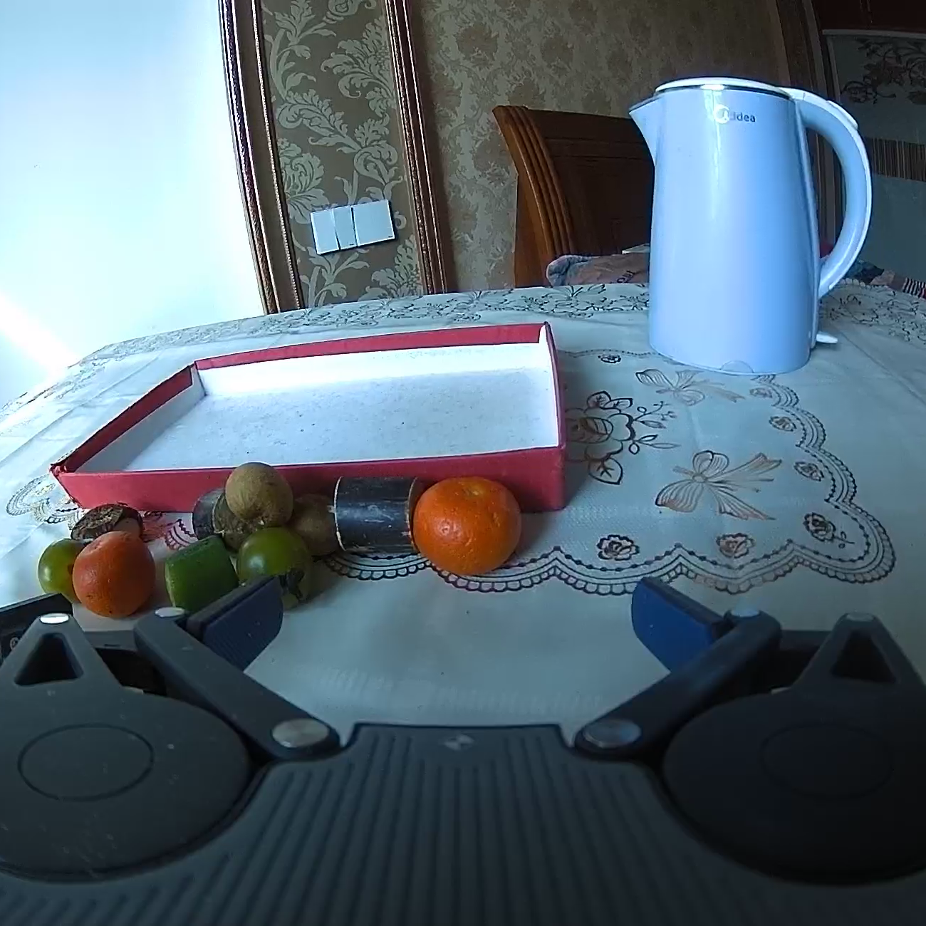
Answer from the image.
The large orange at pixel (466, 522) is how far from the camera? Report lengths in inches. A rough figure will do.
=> Roughly 8 in.
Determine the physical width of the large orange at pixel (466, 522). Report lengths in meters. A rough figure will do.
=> Something like 0.04 m.
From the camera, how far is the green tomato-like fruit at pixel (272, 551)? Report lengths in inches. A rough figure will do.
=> Somewhere near 8 in.
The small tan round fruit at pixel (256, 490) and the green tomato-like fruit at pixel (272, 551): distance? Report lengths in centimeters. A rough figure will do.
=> Just about 3 cm.
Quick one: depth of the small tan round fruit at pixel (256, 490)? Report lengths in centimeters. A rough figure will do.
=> Close to 21 cm.
